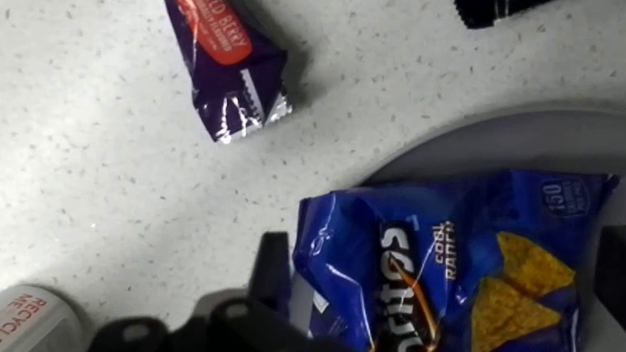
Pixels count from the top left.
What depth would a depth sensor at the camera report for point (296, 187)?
~27.8cm

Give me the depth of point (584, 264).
~27.0cm

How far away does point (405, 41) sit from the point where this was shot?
~25.4cm

